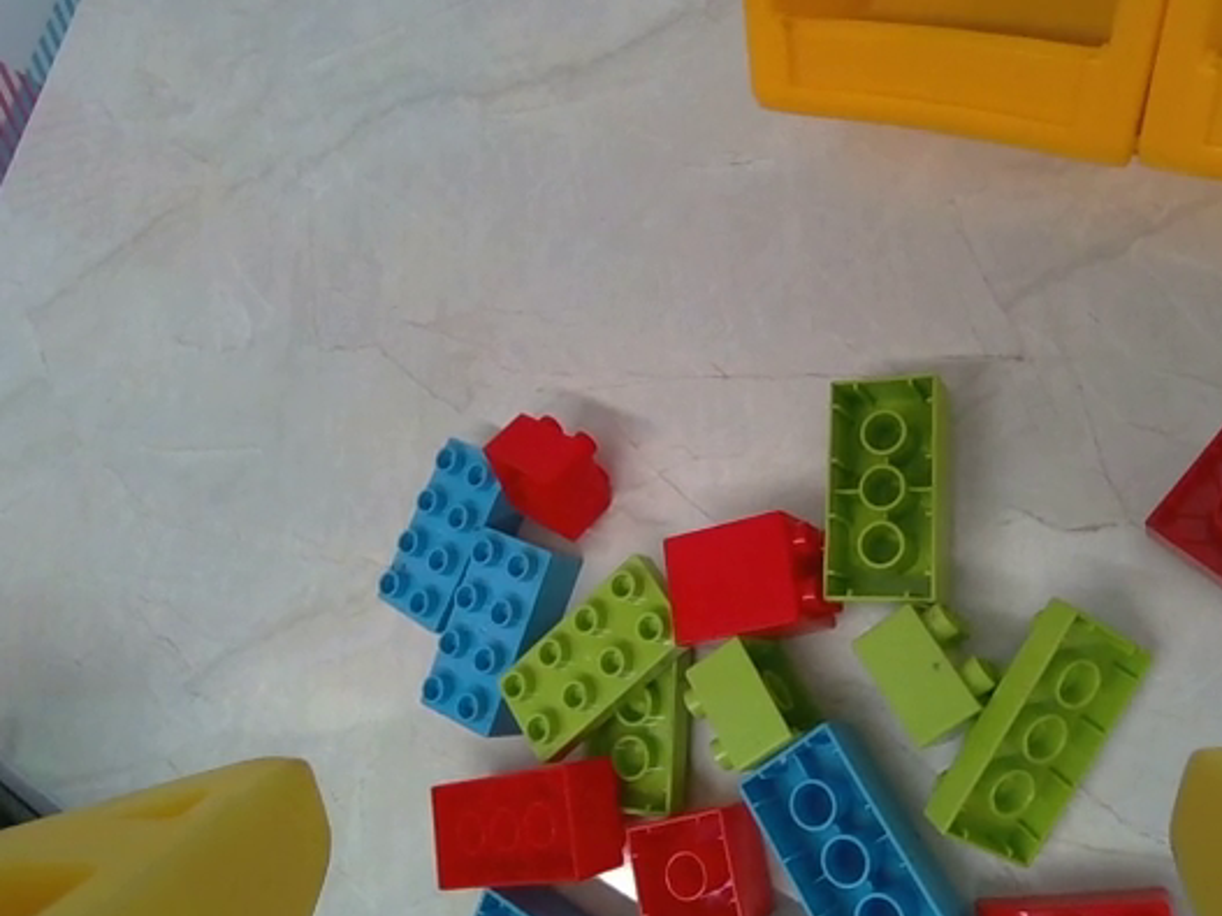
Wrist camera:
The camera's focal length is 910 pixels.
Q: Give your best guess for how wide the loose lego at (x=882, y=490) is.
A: ~3.3 centimeters
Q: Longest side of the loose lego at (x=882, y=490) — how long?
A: ~6.4 centimeters
